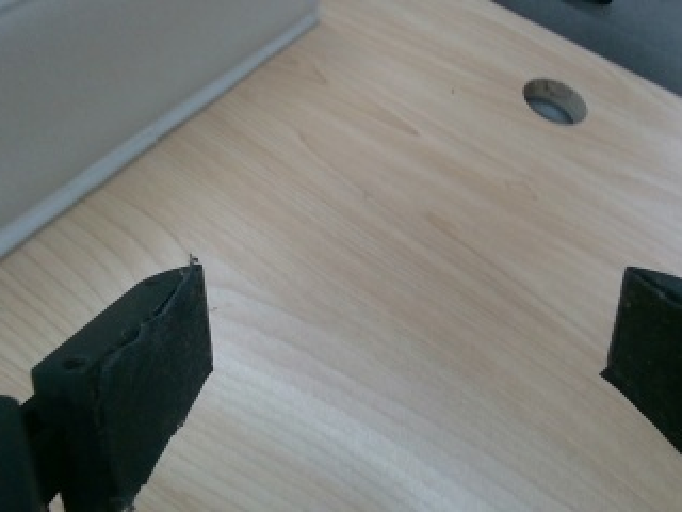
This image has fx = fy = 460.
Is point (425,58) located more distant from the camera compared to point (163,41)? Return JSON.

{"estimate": true}

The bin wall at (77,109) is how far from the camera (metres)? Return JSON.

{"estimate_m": 0.214}

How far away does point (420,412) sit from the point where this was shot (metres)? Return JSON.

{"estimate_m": 0.206}

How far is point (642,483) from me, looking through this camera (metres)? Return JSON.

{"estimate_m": 0.201}

